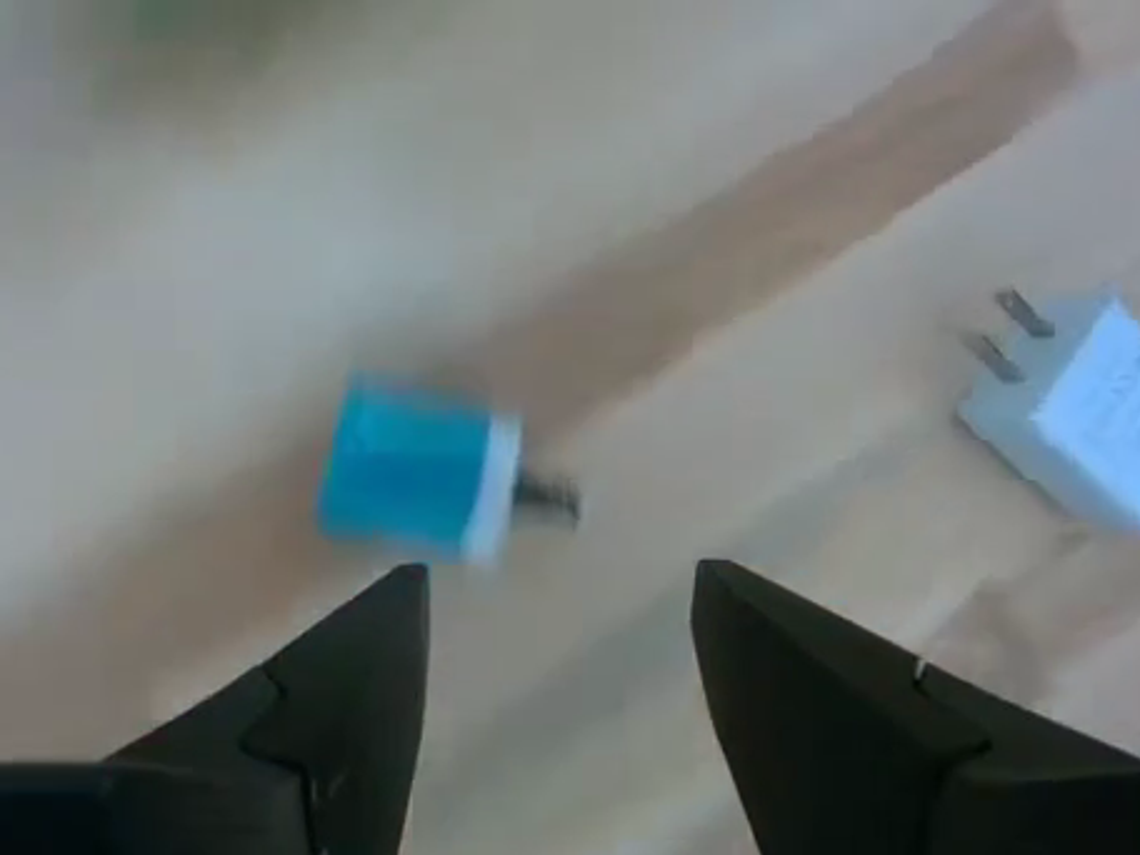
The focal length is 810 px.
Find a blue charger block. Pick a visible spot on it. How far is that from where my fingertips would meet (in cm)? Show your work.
Where the fingertips would meet: pixel (572, 600), depth ≈ 11.0 cm
Blue charger block: pixel (423, 471), depth ≈ 14.9 cm
Ahead = object depth - fingertip depth = 14.9 - 11.0 = 3.9 cm
Right of the fingertips ≈ -2.4 cm
Down from the fingertips ≈ -1.7 cm
Total distance = √(ahead² + right² + down²) = √(3.9² + (-2.4)² + (-1.7)²) = 4.9 cm
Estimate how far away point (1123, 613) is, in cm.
21.6
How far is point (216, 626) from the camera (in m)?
0.175
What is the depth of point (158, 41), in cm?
16.3
